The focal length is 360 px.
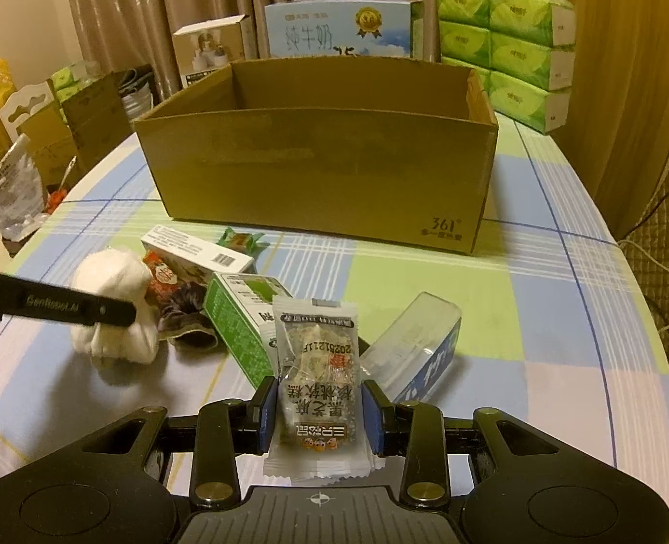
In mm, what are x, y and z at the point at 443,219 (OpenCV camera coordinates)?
(96, -47, 307)

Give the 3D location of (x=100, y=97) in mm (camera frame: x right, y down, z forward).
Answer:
(-897, -704, 1068)

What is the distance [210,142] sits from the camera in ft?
1.00

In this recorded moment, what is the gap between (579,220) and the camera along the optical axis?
0.37 meters

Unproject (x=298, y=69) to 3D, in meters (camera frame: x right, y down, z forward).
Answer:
(-0.046, -0.278, 0.436)

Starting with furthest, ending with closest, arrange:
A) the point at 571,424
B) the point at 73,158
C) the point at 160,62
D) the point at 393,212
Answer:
the point at 160,62, the point at 73,158, the point at 393,212, the point at 571,424

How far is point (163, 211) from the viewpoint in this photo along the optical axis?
0.41 metres

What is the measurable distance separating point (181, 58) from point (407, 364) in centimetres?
68.8

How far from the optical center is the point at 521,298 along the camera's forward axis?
0.947 ft

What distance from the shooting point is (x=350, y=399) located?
0.13 metres

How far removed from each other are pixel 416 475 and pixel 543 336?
0.25 meters

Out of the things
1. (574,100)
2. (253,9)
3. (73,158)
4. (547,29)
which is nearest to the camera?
(547,29)

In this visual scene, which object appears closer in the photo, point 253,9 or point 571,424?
point 571,424

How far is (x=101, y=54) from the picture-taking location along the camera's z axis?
4.593 feet

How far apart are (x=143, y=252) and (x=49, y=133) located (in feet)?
3.50

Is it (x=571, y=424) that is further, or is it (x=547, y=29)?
(x=547, y=29)

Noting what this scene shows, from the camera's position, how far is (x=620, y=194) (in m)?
0.73

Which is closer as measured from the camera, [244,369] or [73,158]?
[244,369]

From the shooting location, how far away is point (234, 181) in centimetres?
33.4

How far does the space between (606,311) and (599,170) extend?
67.2cm

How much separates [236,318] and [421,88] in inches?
14.73

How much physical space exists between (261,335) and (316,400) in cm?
8.5

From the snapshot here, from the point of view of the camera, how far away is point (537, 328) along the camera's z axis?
264mm
